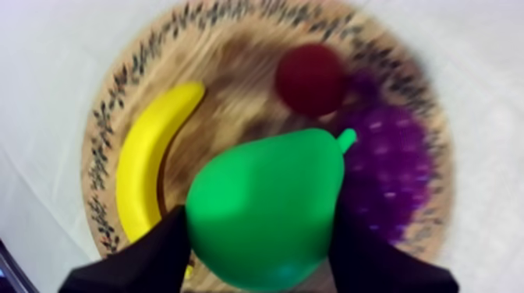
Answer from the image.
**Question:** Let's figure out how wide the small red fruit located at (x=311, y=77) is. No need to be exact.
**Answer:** approximately 0.04 m

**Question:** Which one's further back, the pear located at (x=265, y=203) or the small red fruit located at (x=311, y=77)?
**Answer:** the small red fruit

